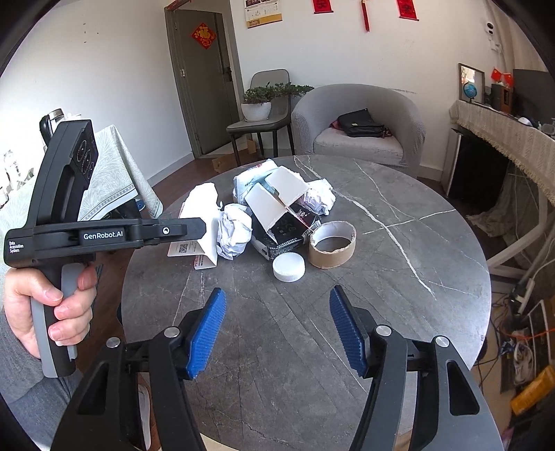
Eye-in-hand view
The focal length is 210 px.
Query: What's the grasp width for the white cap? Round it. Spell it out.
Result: three centimetres
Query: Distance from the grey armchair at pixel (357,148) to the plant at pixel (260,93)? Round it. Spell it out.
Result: seventy-two centimetres
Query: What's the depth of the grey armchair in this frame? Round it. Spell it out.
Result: ninety-four centimetres
